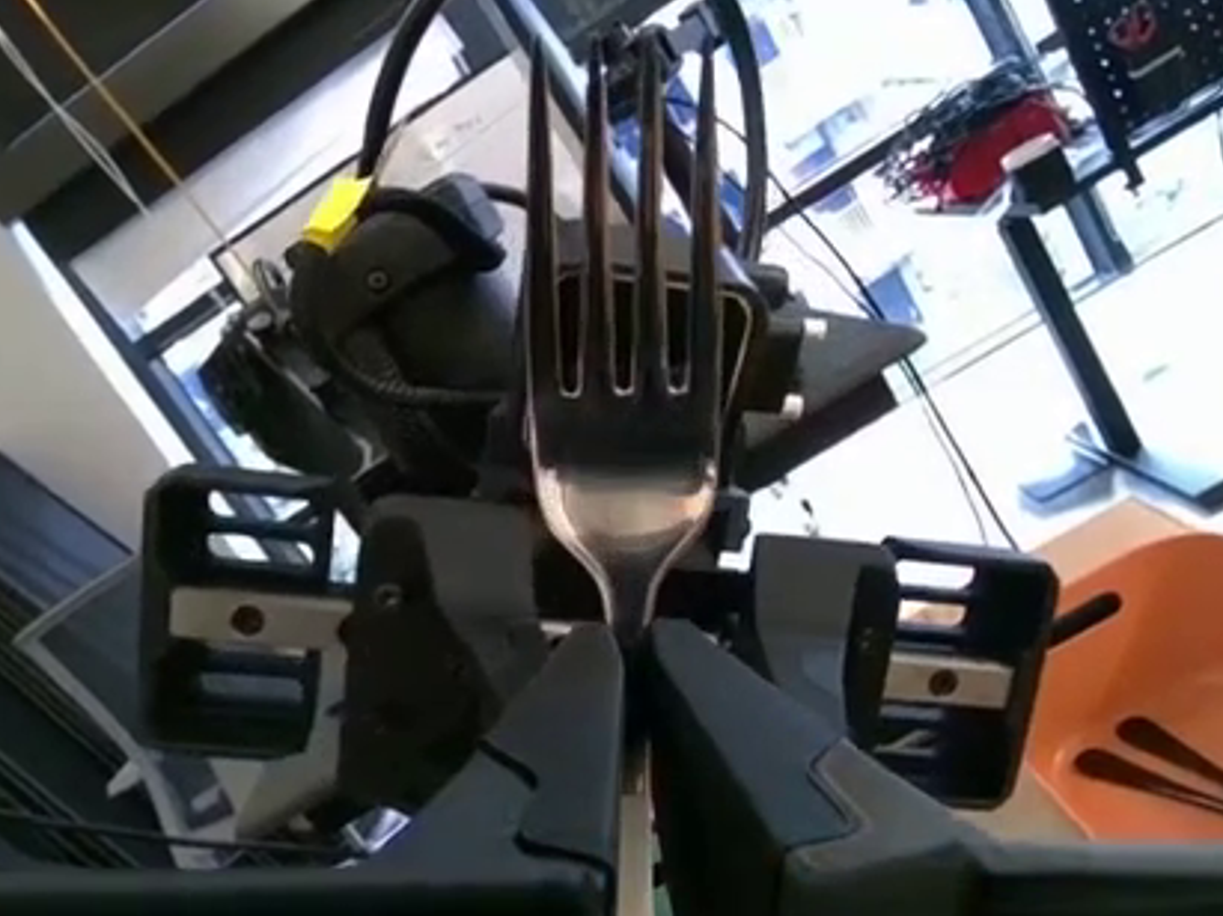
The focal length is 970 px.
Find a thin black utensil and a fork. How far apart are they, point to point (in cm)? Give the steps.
Thin black utensil: pixel (1141, 733), depth: about 48.4 cm
Fork: pixel (620, 391), depth: about 11.6 cm
Difference in the image plane: about 32.1 cm
Depth difference = 48.4 - 11.6 = 36.8 cm
Straight-line distance = sqrt(difference in the image plane^2 + depth difference^2) = sqrt(32.1^2 + 36.8^2) = 48.8 cm
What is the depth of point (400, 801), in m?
0.179
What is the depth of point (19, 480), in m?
3.214
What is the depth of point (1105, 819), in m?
0.453
